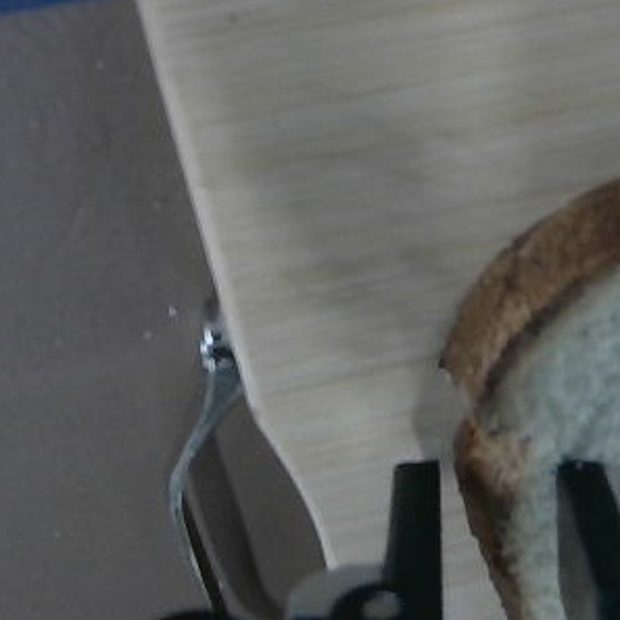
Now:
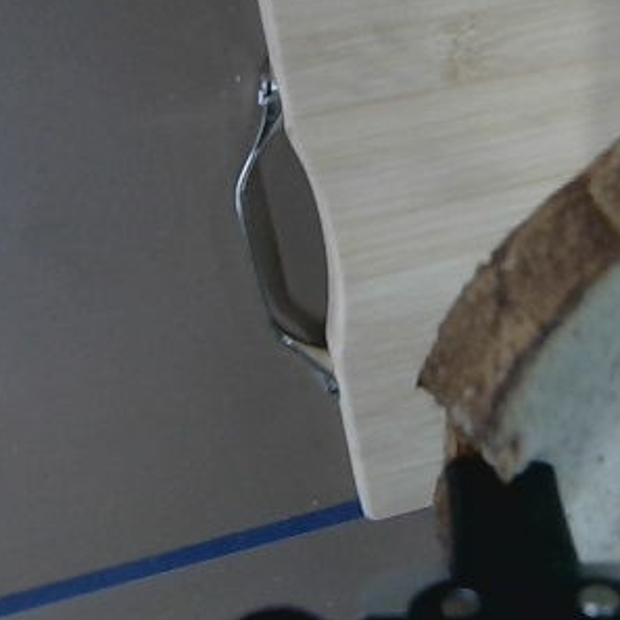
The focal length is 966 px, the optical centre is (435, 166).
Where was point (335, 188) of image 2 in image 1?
[335, 488]
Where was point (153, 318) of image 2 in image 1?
out of view
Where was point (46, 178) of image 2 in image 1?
out of view
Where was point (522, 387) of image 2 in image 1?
moved
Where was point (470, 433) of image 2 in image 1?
moved
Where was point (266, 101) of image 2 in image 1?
[214, 364]
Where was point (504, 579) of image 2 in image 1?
on the gripper
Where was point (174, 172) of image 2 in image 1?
[72, 449]
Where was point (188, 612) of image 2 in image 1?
out of view
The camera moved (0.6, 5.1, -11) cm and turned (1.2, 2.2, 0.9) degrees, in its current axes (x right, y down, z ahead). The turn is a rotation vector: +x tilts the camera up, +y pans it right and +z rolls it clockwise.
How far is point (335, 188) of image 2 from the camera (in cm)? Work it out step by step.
Match in image 1: (335, 488)
Lens distortion: small
Corrected for the turn = (335, 488) rotated by (-1.2, -2.2, -0.9) degrees = (302, 514)
Shift in y = 514 − 188 = 326 px
Pixels from centre = 514 − 166 = 348 px
Depth = (focal length × move down − pixels from centre × move ahead) / shift = (966 × 5.1 − 348 × (-11)) / 326 = (4926.6 − (-3828)) / 326 = 8754.6 / 326 = 26.9 cm
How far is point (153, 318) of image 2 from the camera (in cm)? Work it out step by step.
Match in image 1: out of view, so can't triangulate
Depth ≈ 29.2 cm
